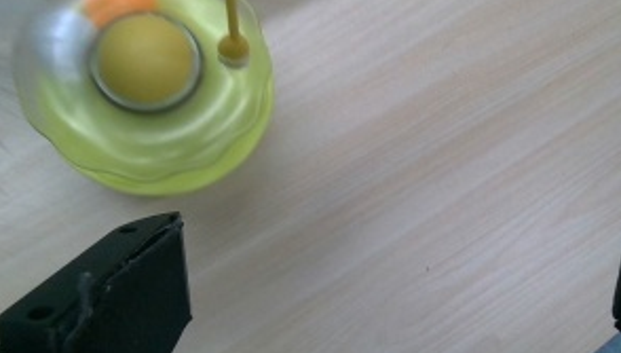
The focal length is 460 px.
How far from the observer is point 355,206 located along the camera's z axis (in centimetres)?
22.1

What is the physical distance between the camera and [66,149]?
0.17 meters

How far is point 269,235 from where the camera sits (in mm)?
214

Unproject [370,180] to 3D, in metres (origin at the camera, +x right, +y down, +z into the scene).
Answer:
(0.030, 0.002, 0.225)

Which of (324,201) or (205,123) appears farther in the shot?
(324,201)

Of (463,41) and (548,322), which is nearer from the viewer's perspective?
(548,322)

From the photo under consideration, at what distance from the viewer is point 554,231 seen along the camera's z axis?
0.754 ft

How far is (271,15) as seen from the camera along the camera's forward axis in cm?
23.6

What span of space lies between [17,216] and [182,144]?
9.0 cm

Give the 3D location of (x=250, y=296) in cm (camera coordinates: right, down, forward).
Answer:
(-2.7, 5.4, 20.8)

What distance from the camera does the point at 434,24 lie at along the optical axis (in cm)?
24.6

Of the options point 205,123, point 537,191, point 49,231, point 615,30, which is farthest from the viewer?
point 615,30

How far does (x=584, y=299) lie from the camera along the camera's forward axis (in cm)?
22.4

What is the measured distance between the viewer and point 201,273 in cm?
20.8

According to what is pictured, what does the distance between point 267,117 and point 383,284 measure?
0.10m

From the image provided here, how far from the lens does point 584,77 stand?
250 mm

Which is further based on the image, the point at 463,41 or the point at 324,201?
the point at 463,41

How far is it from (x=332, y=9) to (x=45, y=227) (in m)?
0.17

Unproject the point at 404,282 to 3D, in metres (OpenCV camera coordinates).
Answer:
(0.046, 0.051, 0.216)

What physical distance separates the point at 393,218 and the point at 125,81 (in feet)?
0.42

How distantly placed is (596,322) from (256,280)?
17.8 cm

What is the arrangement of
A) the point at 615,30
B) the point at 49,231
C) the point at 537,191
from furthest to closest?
the point at 615,30
the point at 537,191
the point at 49,231

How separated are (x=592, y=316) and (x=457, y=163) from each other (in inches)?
4.27
